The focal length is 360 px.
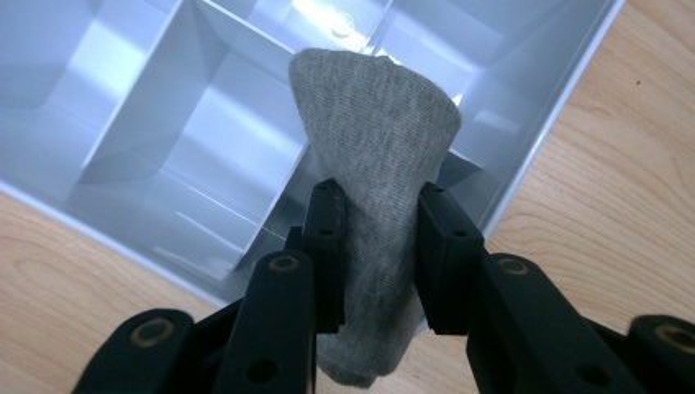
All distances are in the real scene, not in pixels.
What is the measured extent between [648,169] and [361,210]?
188 mm

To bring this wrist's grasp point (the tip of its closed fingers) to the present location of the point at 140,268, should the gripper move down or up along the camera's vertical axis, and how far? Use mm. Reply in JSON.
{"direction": "down", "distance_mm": 30}

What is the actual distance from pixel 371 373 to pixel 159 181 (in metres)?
0.132

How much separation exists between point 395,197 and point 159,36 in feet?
0.325

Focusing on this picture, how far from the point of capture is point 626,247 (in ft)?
0.631

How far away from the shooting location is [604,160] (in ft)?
0.619

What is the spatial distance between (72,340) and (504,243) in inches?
8.91

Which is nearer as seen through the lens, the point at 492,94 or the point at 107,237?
the point at 107,237

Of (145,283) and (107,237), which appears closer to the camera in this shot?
(107,237)

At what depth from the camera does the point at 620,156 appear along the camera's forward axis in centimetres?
18.9

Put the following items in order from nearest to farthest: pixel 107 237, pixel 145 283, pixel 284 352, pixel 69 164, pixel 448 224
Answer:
1. pixel 284 352
2. pixel 448 224
3. pixel 107 237
4. pixel 69 164
5. pixel 145 283

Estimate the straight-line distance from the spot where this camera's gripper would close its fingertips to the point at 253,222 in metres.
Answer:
0.086

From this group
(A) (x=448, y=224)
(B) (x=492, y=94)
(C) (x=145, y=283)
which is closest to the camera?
(A) (x=448, y=224)

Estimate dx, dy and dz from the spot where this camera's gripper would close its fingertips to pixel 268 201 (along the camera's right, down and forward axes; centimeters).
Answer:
(-4.8, -0.4, 6.5)

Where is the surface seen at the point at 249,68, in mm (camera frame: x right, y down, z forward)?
(-47, -63, 174)

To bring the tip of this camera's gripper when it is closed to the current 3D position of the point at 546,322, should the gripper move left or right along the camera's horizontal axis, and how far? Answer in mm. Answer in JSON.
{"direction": "right", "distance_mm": 22}

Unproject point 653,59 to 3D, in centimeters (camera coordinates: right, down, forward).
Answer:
(16.2, -7.2, 18.8)

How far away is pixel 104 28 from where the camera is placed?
16.9cm

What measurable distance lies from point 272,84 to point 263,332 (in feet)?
0.477

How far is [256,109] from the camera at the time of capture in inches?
6.90

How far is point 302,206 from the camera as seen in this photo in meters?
0.177

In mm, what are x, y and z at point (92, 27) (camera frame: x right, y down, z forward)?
(-121, -81, 169)

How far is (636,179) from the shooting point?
0.625ft

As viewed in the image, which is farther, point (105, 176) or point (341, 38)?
point (341, 38)

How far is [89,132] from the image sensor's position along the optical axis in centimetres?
17.0

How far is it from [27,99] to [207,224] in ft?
0.328

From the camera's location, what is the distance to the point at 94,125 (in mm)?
171
